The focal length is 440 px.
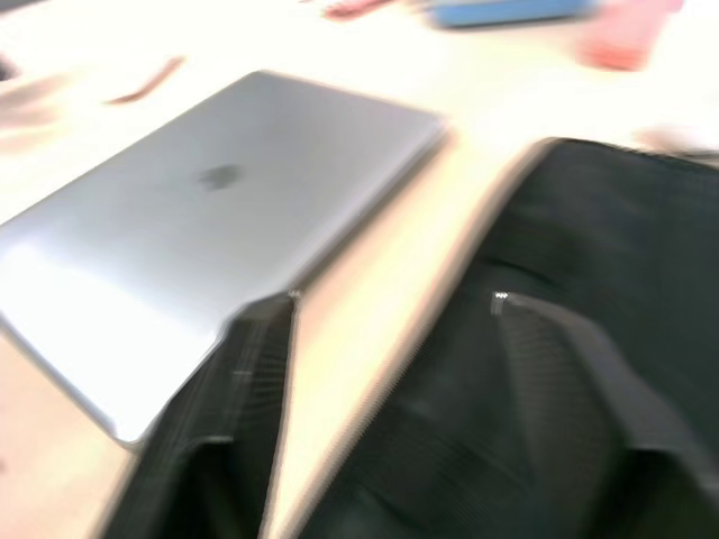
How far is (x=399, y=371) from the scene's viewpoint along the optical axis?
20.9cm

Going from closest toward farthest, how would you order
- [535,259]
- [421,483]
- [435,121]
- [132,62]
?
[421,483]
[535,259]
[435,121]
[132,62]

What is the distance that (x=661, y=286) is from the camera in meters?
0.227

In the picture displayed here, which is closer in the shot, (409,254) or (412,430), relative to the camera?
(412,430)

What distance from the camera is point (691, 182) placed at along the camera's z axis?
0.912ft

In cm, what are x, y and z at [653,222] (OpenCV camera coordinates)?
(17.3, -2.6, 25.5)

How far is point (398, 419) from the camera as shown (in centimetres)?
19.3

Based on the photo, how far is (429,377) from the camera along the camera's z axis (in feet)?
0.671

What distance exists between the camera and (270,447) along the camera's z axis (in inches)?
3.00

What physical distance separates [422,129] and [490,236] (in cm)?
11.2

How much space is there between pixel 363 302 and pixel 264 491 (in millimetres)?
167

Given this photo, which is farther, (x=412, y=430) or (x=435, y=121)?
(x=435, y=121)

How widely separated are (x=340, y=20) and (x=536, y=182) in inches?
13.77

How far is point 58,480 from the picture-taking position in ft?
0.603

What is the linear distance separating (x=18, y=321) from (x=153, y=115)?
230mm

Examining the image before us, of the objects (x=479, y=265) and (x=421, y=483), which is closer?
(x=421, y=483)

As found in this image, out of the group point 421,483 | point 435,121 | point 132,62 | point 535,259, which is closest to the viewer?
point 421,483

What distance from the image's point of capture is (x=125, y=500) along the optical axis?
0.059m

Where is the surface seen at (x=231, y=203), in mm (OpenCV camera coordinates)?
(-80, -40, 279)

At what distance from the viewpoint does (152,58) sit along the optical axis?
466mm

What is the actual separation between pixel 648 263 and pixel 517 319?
0.616ft

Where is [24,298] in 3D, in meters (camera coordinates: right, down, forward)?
(-0.189, 0.017, 0.247)

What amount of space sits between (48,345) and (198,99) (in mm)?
270
